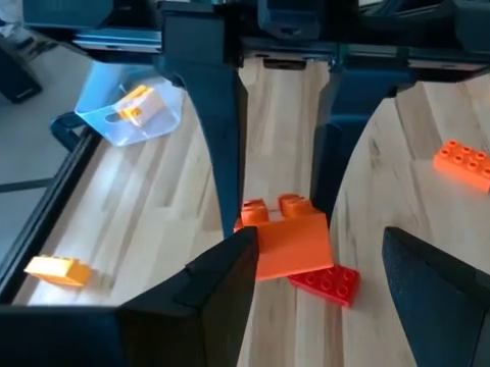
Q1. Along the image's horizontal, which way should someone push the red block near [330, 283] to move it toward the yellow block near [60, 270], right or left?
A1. left

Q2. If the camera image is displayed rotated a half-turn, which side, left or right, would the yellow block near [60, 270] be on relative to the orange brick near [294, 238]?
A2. right

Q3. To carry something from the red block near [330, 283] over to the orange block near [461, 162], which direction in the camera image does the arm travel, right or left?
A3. right

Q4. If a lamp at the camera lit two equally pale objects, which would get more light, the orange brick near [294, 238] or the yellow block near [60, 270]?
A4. the orange brick

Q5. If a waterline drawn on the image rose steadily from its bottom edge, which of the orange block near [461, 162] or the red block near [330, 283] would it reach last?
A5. the orange block

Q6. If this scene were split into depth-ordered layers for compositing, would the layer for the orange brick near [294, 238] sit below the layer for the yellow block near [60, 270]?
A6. no

